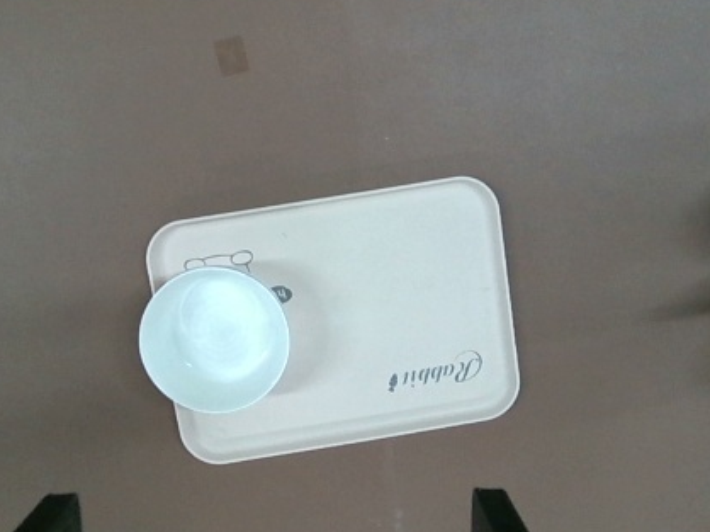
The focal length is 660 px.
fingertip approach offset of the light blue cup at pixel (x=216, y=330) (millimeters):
396
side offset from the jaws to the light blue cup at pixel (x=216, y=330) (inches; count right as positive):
-3
